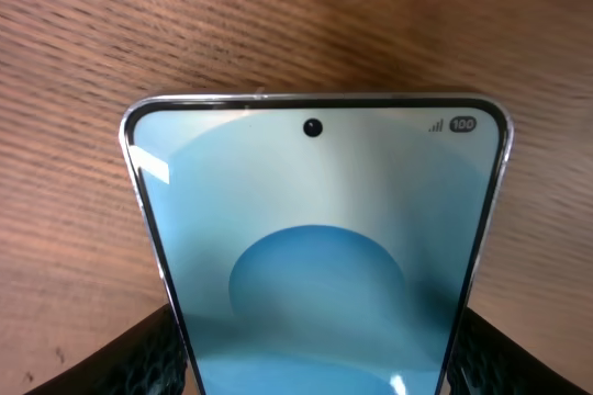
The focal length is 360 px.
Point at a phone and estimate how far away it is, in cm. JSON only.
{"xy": [315, 195], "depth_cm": 7.0}
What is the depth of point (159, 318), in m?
0.083
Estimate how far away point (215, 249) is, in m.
0.077
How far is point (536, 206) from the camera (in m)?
0.095
